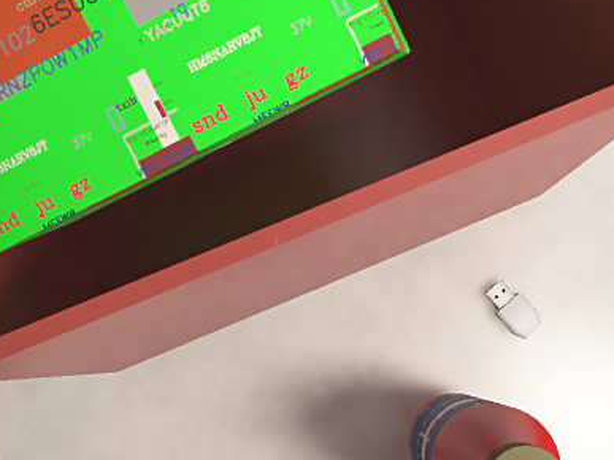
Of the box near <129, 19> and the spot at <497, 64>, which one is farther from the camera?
the spot at <497, 64>
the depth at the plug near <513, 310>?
46.7 centimeters
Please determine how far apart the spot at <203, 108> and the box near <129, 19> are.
3.8 centimeters
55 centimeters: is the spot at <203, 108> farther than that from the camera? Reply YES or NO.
NO
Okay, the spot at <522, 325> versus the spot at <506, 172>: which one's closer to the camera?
the spot at <506, 172>
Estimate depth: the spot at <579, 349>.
47.2 centimeters
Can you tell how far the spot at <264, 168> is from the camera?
48.9 centimeters
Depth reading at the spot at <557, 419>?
46.7 centimeters
